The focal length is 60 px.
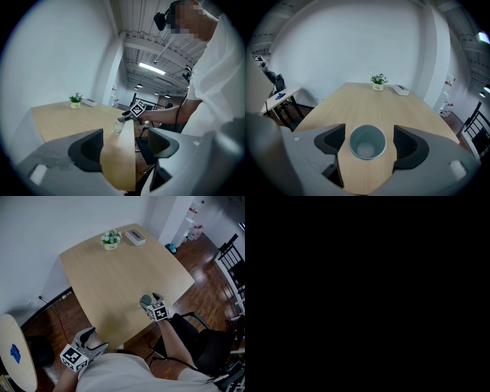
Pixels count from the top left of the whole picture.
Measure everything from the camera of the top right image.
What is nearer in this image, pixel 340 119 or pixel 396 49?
pixel 340 119

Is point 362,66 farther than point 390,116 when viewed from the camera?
Yes

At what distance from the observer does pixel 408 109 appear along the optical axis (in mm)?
390

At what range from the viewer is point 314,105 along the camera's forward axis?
1157mm

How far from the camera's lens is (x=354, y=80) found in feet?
2.930

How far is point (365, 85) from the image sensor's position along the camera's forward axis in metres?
0.794

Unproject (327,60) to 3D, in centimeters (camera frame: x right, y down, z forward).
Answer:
(-65.3, -59.1, 72.5)

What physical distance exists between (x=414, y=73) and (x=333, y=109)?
47.92 inches

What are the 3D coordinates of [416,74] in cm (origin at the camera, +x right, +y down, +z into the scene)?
(84.9, -39.4, 79.8)

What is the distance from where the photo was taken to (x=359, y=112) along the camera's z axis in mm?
349

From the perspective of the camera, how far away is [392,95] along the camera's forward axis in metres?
0.574

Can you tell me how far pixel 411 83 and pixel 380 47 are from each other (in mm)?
798

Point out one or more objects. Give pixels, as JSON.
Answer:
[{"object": "cup", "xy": [368, 149]}]

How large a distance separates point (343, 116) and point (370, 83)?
2.327 feet

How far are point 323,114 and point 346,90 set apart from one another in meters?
0.374

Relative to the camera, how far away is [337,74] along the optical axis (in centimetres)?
84.2

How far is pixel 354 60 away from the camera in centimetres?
75.2

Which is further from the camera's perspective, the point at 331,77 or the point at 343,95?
the point at 331,77
